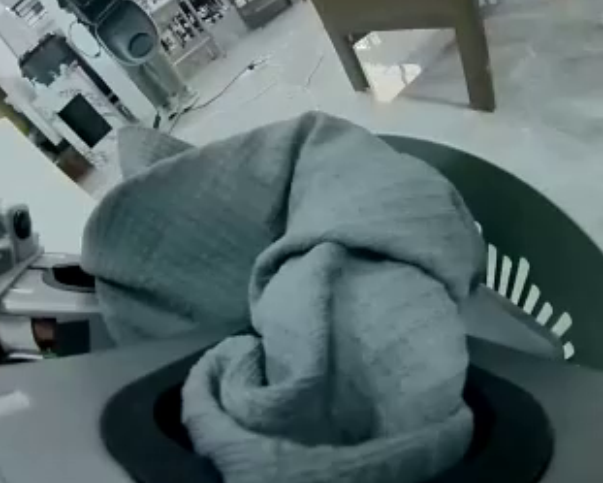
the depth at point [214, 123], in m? 1.3 meters
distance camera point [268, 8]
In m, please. 2.5 meters
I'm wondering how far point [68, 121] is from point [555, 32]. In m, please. 3.1 meters
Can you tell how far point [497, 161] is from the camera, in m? 0.4 meters
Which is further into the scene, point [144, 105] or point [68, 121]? Point [144, 105]
